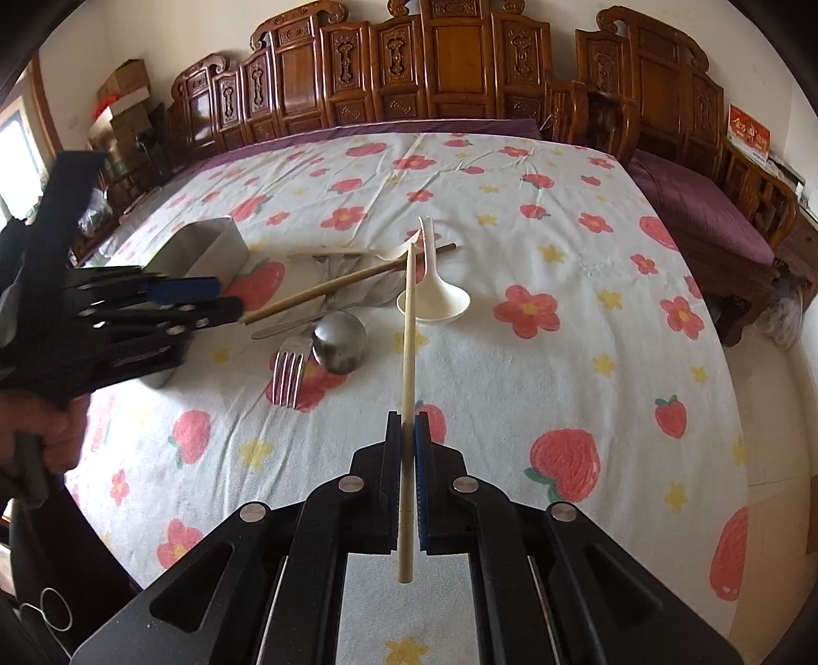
To fit around the metal spoon located at 339,335, the fingers should spread 40 mm.
In the real scene, the white ladle spoon located at 441,301 and the metal spoon located at 339,335 are separated by 85 mm, point to point.
The metal spoon located at 339,335 has a depth from the camera of 232 mm.
